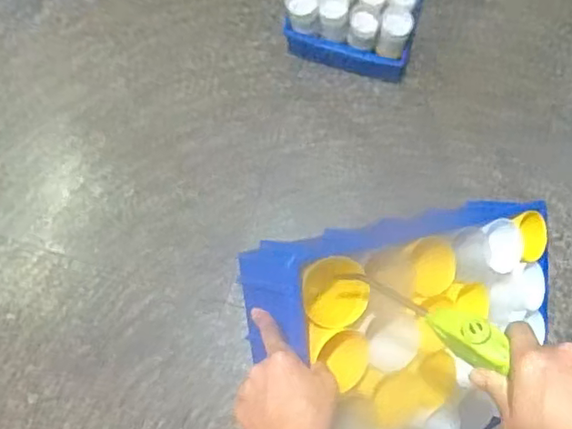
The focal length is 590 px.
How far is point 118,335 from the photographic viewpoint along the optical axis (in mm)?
1279

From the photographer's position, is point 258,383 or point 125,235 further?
point 125,235

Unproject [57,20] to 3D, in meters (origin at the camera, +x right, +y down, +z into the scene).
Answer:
(-0.506, -0.430, 1.569)

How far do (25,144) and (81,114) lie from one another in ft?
0.441

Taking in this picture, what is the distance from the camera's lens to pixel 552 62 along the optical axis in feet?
4.545

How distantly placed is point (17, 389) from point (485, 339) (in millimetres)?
1137

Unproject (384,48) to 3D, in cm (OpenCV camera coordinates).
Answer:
(22.5, -34.8, 132.1)

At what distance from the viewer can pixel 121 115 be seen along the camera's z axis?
1454 millimetres

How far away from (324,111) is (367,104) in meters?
0.103

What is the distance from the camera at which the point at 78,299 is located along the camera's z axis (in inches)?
51.72

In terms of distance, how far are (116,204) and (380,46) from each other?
2.178ft

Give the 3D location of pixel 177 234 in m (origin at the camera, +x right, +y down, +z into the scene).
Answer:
(-0.221, 0.056, 1.340)

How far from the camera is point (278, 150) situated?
1383 millimetres

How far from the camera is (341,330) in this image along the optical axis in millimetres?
519

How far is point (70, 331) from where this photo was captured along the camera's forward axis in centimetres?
128.7

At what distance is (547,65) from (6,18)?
4.175 feet

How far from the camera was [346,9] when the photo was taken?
51.63 inches

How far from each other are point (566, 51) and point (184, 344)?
3.668 feet

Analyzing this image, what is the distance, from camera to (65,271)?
133.6cm
